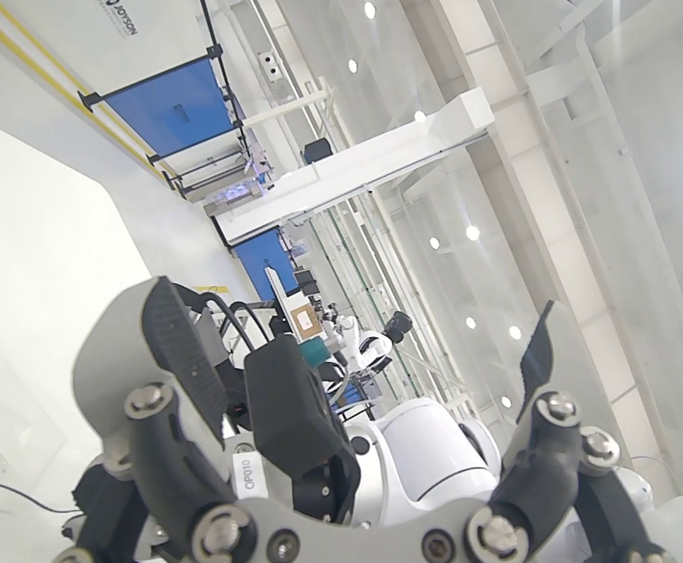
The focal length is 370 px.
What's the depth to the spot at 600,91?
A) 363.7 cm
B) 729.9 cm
A
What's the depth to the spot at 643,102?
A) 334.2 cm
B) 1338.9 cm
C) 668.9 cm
A
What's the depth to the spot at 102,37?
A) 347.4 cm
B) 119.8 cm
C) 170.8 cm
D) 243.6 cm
D
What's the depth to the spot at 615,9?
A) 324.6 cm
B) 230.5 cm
A
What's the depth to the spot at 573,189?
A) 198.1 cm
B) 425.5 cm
B
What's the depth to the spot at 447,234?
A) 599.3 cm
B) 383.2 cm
A
